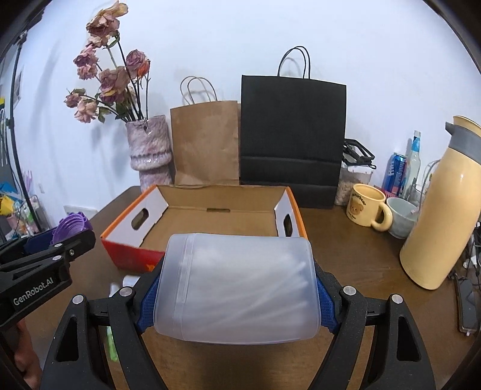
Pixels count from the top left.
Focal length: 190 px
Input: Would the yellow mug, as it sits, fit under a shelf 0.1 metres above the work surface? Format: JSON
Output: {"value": true}
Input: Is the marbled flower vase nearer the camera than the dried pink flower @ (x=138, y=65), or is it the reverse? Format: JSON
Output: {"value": "dried pink flower"}
